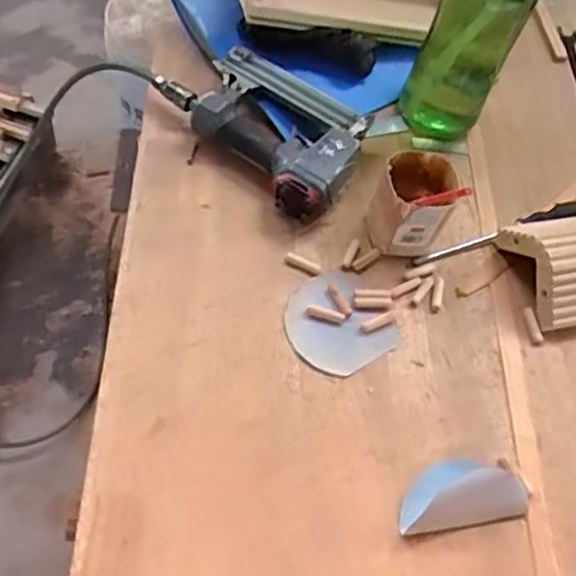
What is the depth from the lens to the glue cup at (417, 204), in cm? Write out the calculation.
Edge pixels: (445, 155), (376, 249)
Real size parallel to the image plane: about 13.1 cm
Size in the image = sqrt((445 - 376)^2 + (249 - 155)^2) = 117 px
Focal length: about 660 px
Depth = focal length * real size / size in the image = 660 * 13.1 / 117 = 73.9 cm
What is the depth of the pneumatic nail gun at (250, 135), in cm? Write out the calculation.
Edge pixels: (154, 78), (344, 185)
Real size parallel to the image plane: about 27.1 cm
Size in the image = sqrt((344 - 154)^2 + (185 - 78)^2) = 218 px
Depth = focal length * real size / size in the image = 660 * 27.1 / 218 = 82.0 cm
